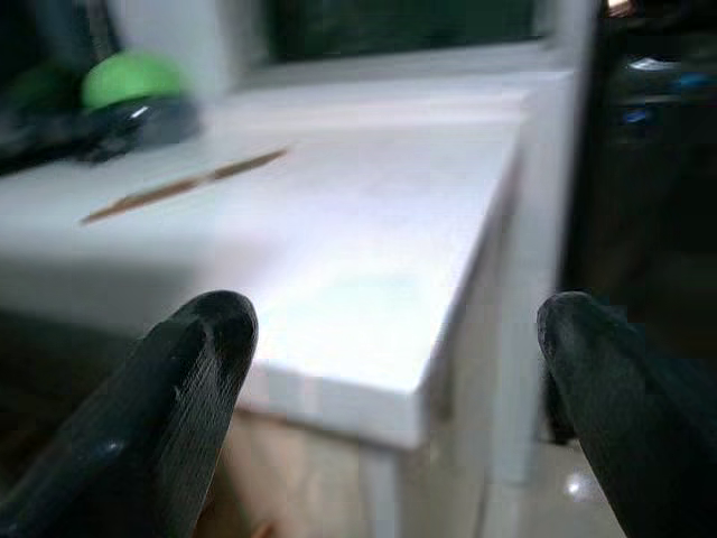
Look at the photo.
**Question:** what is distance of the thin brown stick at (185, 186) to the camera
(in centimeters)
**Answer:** 50.0 cm

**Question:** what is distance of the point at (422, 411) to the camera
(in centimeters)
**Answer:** 21.3 cm

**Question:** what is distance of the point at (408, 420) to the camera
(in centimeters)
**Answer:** 21.0 cm

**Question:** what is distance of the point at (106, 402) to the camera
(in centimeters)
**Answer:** 6.2 cm

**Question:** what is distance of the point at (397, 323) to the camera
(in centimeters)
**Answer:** 24.8 cm

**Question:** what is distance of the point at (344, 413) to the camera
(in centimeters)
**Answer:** 21.8 cm

